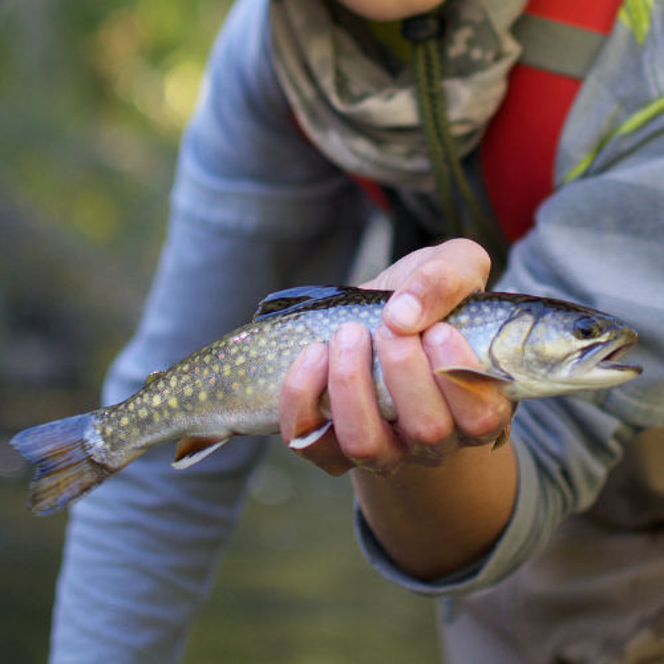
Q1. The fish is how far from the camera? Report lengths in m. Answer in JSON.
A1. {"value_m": 0.54}

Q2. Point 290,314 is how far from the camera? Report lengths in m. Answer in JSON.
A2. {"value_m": 0.54}

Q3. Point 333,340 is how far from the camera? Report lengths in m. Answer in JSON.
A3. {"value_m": 0.51}

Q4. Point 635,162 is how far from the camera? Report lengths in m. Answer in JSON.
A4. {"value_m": 0.58}

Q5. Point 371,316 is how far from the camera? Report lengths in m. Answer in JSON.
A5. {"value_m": 0.52}

